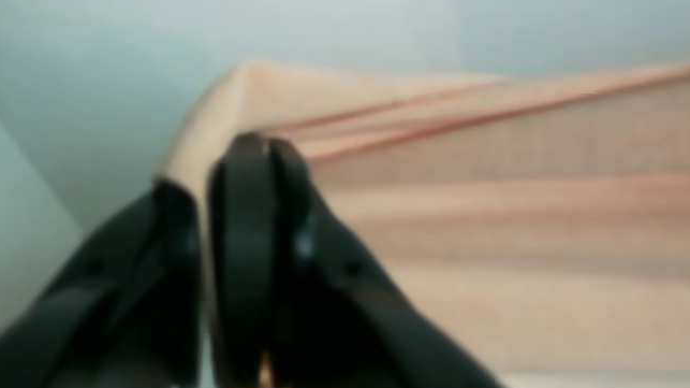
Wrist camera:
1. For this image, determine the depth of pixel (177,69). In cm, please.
About 43 centimetres.
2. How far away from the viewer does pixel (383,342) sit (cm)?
About 7 centimetres.
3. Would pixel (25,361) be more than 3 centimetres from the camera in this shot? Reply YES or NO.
YES.
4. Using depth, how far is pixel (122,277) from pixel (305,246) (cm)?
About 3 centimetres.
